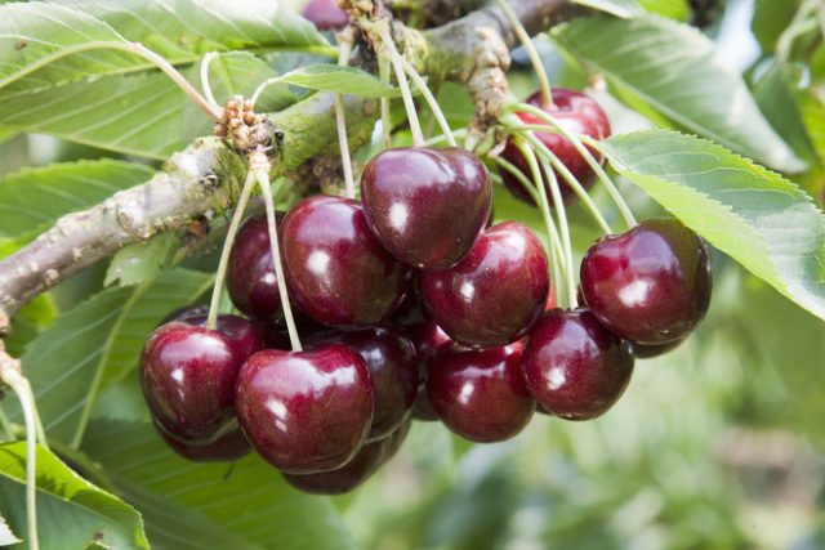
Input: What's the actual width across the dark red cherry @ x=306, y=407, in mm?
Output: roughly 25 mm
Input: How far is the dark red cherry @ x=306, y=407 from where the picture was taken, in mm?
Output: That's 279 mm.
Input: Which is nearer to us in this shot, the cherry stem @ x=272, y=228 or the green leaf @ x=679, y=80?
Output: Pretty sure it's the cherry stem.
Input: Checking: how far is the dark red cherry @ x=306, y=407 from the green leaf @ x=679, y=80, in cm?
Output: Around 16.5 cm.
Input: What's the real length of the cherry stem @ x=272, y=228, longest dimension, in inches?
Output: About 1.5 in, I think.
